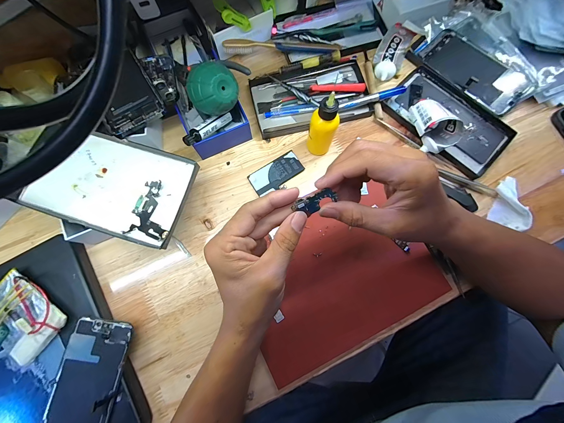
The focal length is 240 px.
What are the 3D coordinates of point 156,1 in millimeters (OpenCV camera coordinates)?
(-161, -269, 307)

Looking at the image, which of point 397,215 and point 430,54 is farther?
point 430,54

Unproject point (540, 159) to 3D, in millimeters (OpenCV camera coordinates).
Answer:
(380, -76, 352)

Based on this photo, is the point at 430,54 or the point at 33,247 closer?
the point at 33,247

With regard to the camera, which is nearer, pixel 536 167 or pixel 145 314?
pixel 145 314

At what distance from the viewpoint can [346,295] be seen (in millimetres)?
311

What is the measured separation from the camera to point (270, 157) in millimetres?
354

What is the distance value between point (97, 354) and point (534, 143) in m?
0.644

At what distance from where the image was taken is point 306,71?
376mm

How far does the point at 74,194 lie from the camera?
29.0 centimetres

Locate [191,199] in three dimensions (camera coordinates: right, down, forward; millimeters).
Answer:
(-127, -17, 339)

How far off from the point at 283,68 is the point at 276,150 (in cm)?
13.2

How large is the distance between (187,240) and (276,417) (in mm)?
318

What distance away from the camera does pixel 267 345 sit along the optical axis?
283 mm

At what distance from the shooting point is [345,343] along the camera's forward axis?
11.69 inches

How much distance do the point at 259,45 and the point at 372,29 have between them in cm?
19.1

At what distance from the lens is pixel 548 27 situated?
0.344m

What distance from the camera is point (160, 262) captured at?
1.046ft

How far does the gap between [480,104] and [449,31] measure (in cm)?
13.1

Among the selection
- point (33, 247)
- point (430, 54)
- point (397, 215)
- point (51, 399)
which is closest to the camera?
point (397, 215)

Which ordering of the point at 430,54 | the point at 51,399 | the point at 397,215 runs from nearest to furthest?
the point at 397,215
the point at 51,399
the point at 430,54

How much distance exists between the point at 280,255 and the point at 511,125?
416mm

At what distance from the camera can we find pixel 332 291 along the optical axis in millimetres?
309
